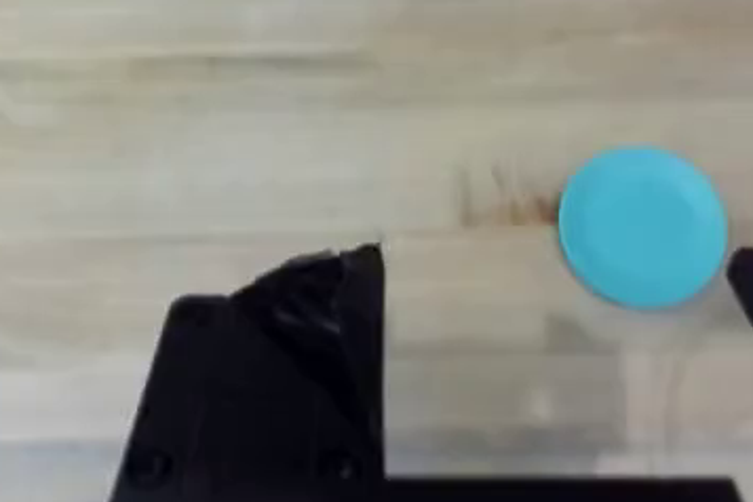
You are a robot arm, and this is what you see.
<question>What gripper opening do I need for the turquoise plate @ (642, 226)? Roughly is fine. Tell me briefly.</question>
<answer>Roughly 12 cm.</answer>
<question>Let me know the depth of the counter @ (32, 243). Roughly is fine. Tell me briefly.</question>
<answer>It's 54 cm away.</answer>
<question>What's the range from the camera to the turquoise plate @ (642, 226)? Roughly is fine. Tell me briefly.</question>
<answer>The camera is 53 cm from the turquoise plate @ (642, 226).</answer>
